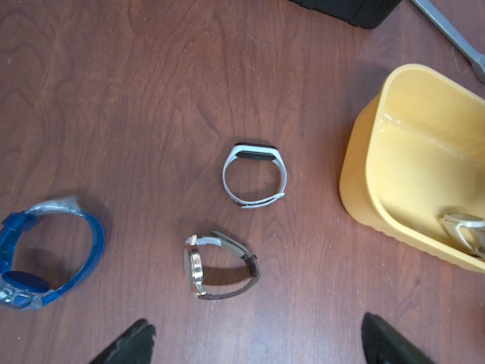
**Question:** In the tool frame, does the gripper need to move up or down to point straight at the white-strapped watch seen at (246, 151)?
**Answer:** up

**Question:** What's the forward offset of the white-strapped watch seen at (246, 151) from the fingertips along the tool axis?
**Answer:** 6.1 inches

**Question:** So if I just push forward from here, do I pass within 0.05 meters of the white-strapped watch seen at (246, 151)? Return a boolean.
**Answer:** true

